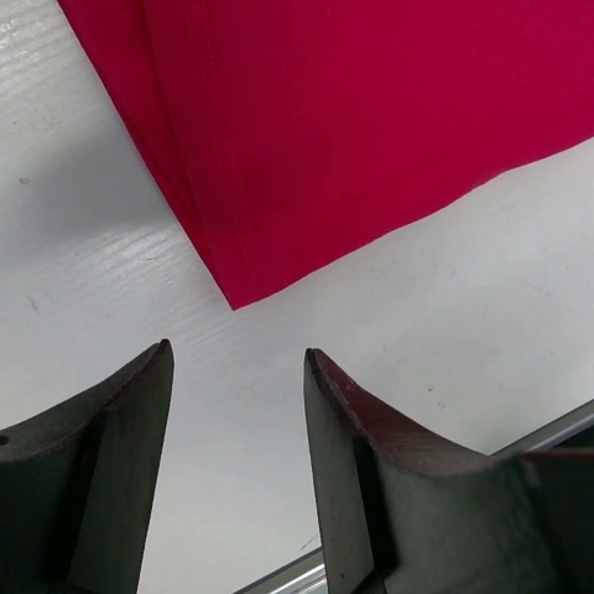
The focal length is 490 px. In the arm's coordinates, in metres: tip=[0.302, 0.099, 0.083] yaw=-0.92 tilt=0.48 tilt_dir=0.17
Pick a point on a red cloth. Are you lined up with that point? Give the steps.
Red cloth: at (301, 129)
Going straight down, the gripper lands at: (206, 267)
Error right in the picture: about 0.041 m
Error up in the picture: about 0.057 m
Picture right, in the arm's axes = (cos(yaw), sin(yaw)) = (cos(-0.92), sin(-0.92)) = (0.606, -0.796)
Picture up, in the arm's axes = (-sin(yaw), cos(yaw)) = (0.796, 0.606)
Move = error right * picture right + error up * picture up = 0.041 * (0.606, -0.796) + 0.057 * (0.796, 0.606) = (0.070, 0.002) m
New position = tip + move = (0.302, 0.099) + (0.070, 0.002) = (0.372, 0.101) m
Length of the move = sqrt(0.070^2 + 0.002^2) = 0.070 m
Lined up (within 0.02 m)? 0.070 >= 0.02, so no
